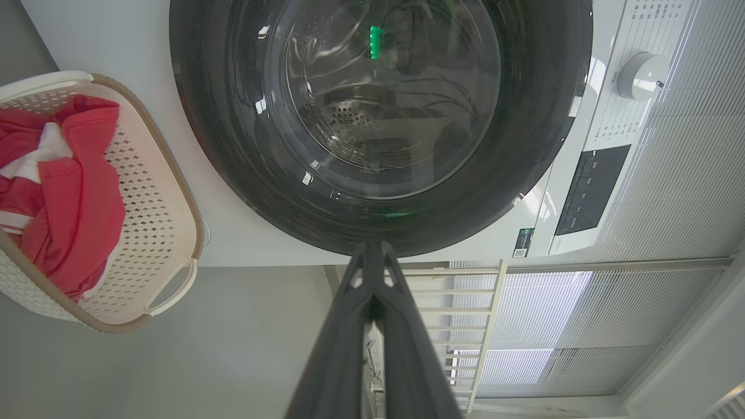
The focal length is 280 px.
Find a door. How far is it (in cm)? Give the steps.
Position in the image: (547, 105)
Edge pixels: (191, 128), (569, 128)
Size in the image = 569 - 191 = 378 px
True size ~ 46.2 cm
Depth = focal length * true size / size in the image = 280 * 46.2 / 378 = 34.2 cm
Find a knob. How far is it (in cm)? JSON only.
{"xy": [641, 75], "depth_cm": 32.1}
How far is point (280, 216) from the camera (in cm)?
41.8
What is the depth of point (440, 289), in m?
1.726
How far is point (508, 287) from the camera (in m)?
1.651
